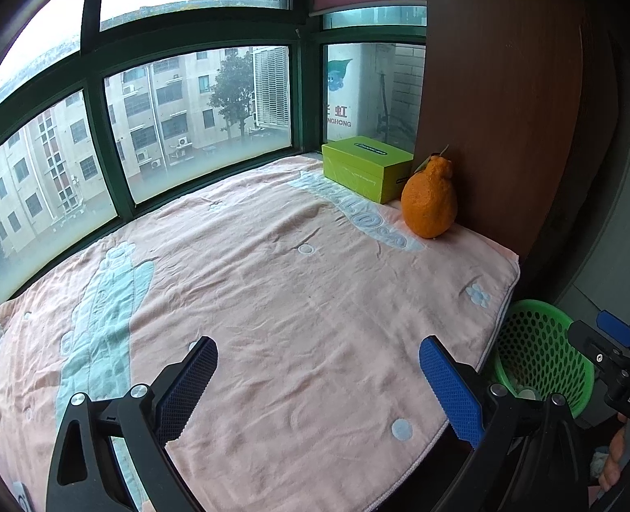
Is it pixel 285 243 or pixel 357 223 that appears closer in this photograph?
pixel 285 243

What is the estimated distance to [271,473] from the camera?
0.541 feet

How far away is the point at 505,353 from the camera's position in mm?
428

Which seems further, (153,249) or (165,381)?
(153,249)

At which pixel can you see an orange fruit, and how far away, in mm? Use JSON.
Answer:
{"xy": [429, 205], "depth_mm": 379}

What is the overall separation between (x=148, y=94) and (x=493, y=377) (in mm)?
927

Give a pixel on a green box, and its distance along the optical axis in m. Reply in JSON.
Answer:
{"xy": [366, 168], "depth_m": 0.502}

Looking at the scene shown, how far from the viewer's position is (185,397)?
0.071 metres

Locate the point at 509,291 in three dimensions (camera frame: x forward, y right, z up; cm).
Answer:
(32.0, 32.2, -5.4)

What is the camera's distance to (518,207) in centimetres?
33.6

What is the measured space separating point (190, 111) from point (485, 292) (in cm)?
78.4

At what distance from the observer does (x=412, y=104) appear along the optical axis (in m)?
0.981

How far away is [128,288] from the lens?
0.349 meters

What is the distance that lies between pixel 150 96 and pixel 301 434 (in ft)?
2.444

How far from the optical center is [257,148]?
0.751m

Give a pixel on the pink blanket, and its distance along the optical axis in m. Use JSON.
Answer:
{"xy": [276, 276], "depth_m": 0.363}

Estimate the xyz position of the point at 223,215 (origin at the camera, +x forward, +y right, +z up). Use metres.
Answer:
(0.506, -0.194, 0.087)

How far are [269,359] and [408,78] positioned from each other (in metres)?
1.254

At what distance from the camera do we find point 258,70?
0.593 metres

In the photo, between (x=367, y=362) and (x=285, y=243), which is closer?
(x=367, y=362)
